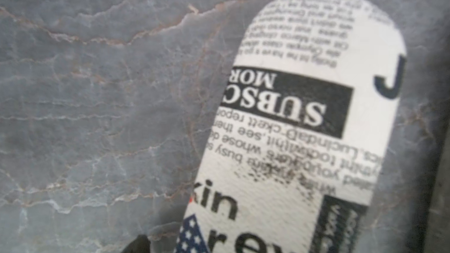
Q: how far from the newspaper-print eyeglass case at <291, 150> are the gripper tips right now
1. 5.8 centimeters
2. 3.4 centimeters
A: 1.
